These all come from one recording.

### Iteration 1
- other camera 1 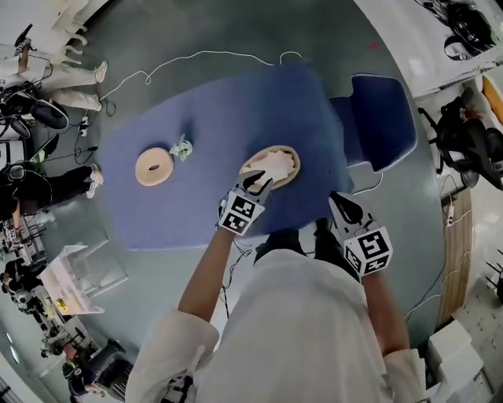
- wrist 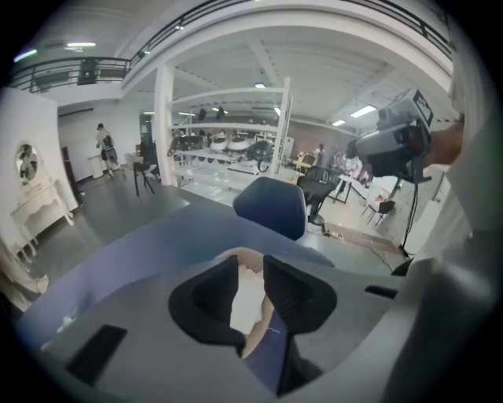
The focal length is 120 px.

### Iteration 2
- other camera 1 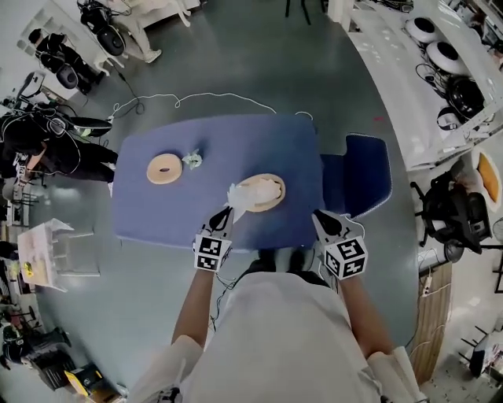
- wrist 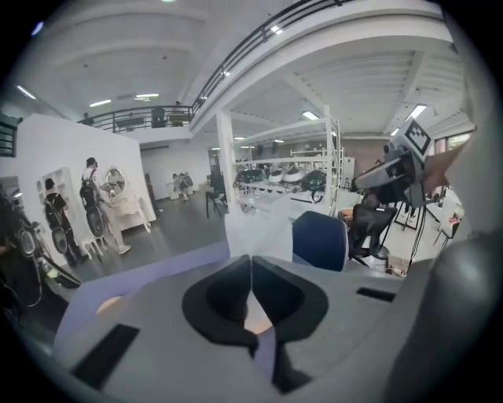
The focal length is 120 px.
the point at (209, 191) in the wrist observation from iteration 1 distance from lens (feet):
7.8
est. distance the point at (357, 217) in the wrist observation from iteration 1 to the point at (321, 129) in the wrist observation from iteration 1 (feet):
15.3
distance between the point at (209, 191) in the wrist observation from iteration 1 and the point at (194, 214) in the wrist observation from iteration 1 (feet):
6.6
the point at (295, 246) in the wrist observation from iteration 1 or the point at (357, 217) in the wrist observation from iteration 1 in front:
point at (295, 246) in the wrist observation from iteration 1
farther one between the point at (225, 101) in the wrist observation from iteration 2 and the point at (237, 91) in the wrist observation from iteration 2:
point at (225, 101) in the wrist observation from iteration 2
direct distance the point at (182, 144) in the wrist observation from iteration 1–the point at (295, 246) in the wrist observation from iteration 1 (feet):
7.1
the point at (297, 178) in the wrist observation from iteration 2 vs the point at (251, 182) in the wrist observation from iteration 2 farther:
point at (251, 182) in the wrist observation from iteration 2
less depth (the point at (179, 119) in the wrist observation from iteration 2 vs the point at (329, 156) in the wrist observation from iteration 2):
point at (329, 156) in the wrist observation from iteration 2
